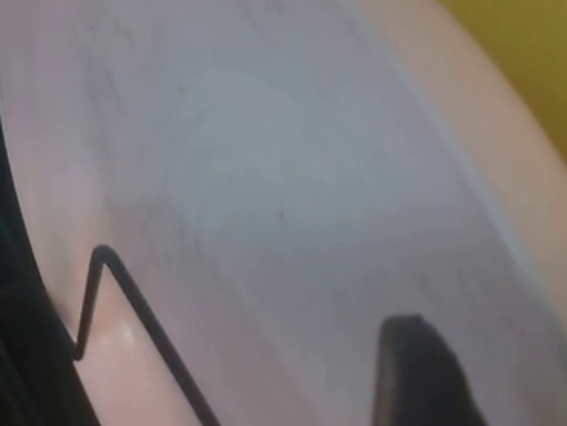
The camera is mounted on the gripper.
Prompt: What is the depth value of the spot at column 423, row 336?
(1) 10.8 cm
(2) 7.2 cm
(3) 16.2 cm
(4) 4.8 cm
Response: 1

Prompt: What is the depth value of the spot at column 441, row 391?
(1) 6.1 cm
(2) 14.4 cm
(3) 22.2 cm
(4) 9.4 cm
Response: 4

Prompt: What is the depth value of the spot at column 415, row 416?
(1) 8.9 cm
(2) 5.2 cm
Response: 1

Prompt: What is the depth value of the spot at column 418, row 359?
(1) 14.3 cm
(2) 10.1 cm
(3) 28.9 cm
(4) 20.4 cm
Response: 2

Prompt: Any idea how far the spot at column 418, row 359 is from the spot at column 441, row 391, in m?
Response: 0.008 m

